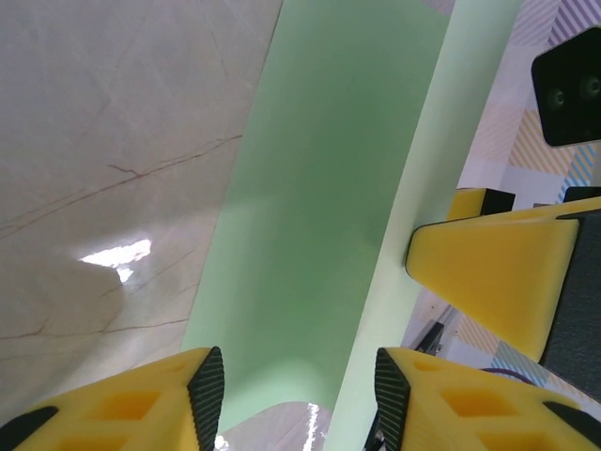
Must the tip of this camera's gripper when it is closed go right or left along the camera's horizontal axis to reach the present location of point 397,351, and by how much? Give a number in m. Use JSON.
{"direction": "right", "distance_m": 0.023}

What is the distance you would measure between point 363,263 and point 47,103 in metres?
0.078

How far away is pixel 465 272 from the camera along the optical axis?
0.324 feet

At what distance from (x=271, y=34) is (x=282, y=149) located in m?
0.032

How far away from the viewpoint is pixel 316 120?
10.3 centimetres

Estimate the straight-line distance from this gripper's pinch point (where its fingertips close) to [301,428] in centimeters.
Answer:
15.7

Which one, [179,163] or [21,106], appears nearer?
[21,106]

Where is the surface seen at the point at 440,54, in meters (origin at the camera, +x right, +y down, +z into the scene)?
(0.035, -0.041, 0.087)

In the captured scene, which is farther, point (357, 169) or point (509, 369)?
point (509, 369)

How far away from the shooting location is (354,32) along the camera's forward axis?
9.5 centimetres

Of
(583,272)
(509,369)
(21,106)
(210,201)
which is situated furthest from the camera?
(509,369)

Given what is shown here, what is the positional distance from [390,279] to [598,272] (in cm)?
4.8

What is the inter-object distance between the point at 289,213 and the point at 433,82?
0.051 m

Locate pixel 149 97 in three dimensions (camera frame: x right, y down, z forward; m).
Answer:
(-0.032, -0.028, 0.081)

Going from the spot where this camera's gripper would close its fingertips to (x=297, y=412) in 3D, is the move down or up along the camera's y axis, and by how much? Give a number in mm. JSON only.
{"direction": "down", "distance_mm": 69}

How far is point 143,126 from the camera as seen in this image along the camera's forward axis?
0.082 metres

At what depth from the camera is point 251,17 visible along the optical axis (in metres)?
0.095

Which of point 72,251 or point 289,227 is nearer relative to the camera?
point 72,251

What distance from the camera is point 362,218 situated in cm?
9.8

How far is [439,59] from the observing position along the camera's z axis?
8.7 centimetres

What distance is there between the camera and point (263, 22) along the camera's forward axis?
0.099 meters

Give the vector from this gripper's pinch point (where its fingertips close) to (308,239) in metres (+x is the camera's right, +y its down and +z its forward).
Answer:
(0.003, -0.032, 0.014)

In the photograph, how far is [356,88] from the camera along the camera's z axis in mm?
96

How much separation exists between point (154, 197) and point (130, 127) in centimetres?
1.8

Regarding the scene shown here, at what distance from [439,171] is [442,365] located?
5.5cm

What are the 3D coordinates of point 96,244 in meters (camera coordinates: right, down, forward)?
(-0.044, 0.004, 0.082)

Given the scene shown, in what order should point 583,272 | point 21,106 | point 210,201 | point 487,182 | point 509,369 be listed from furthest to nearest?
point 509,369 → point 487,182 → point 210,201 → point 583,272 → point 21,106
